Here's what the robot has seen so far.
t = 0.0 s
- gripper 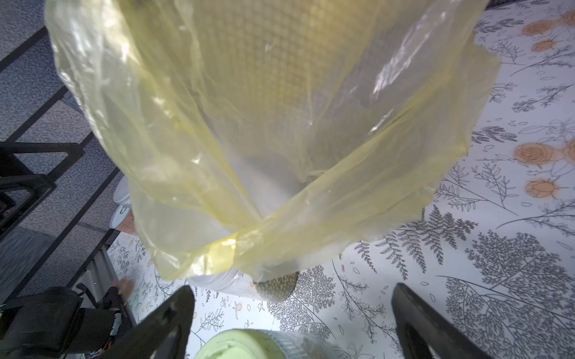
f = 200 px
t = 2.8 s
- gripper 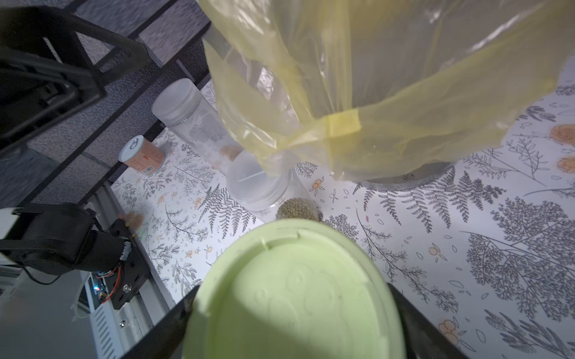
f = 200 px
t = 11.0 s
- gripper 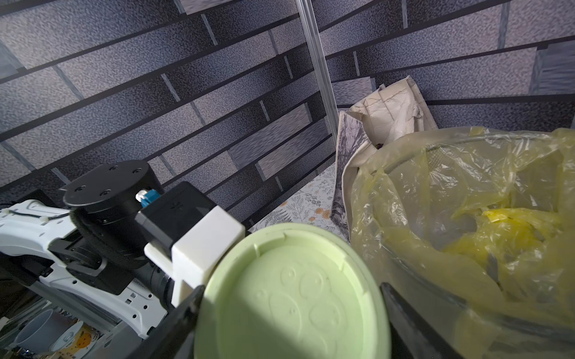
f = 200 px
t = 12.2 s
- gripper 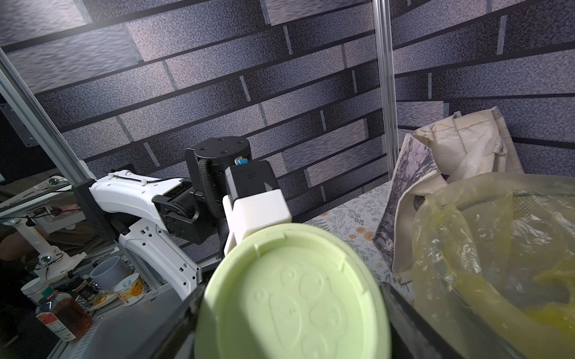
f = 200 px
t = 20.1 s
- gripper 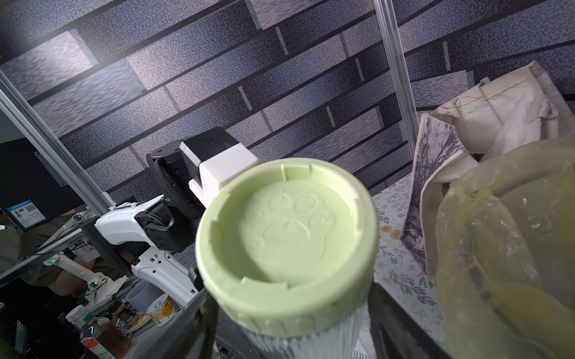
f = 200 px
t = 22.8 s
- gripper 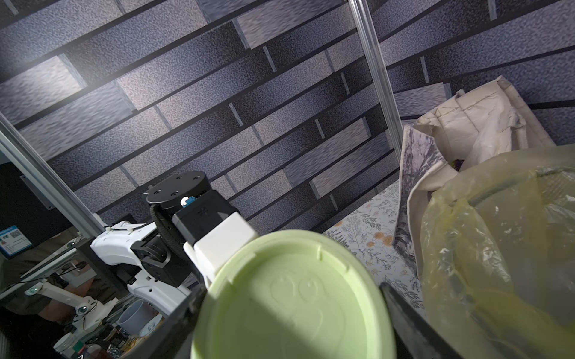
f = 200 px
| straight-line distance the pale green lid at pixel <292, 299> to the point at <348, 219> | 27.5 inches |
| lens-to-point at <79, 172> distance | 21.6 inches |
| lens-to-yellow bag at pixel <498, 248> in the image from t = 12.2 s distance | 9.7 inches |
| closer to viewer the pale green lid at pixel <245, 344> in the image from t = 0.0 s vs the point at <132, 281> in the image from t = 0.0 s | The pale green lid at pixel <245, 344> in the image from t = 0.0 s |
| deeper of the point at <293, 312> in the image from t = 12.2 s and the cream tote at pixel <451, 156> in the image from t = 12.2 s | The cream tote at pixel <451, 156> in the image from t = 12.2 s |
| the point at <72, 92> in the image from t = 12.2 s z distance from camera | 19.8 inches |
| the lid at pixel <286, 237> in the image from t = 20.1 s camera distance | 3.2 inches |
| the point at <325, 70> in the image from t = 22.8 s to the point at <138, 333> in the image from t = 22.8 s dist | 42.7 inches |
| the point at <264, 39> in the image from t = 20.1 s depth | 23.1 inches |
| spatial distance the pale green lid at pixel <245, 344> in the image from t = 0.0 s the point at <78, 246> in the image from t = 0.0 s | 28.5 inches |
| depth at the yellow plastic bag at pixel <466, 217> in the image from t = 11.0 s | 10.8 inches |
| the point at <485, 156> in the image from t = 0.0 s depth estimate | 9.2 inches |
